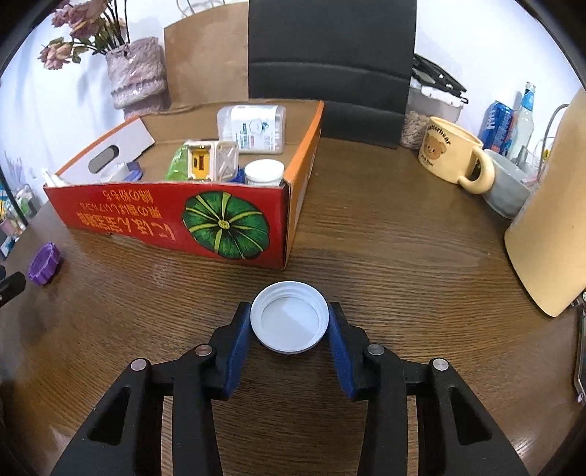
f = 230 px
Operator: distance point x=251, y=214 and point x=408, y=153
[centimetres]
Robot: Estimated: 32.6 centimetres.
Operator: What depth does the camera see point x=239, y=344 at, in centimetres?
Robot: Estimated at 8.1 centimetres.
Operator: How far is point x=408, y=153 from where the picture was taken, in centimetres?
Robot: I'd estimate 31.4 centimetres.
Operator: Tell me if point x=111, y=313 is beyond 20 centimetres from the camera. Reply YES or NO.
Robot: NO
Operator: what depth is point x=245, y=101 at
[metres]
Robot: Around 0.260 metres.
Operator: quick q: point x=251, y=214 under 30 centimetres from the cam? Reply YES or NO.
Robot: YES
